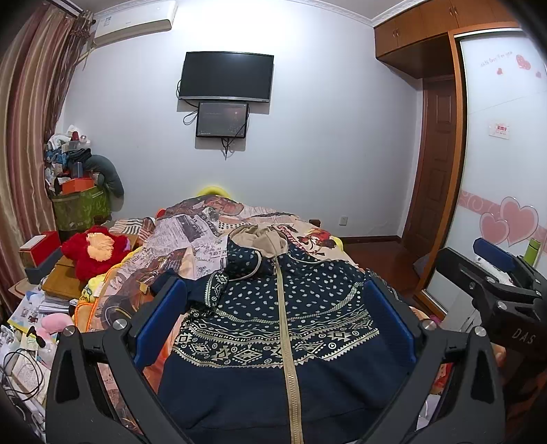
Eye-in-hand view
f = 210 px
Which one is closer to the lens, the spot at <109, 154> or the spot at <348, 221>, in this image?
The spot at <109, 154>.
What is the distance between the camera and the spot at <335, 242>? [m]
About 0.84 m.
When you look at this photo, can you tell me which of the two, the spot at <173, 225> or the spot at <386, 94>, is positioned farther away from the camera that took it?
The spot at <386, 94>.
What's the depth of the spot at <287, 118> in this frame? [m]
About 1.65 m.
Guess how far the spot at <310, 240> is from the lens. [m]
About 0.83 m.
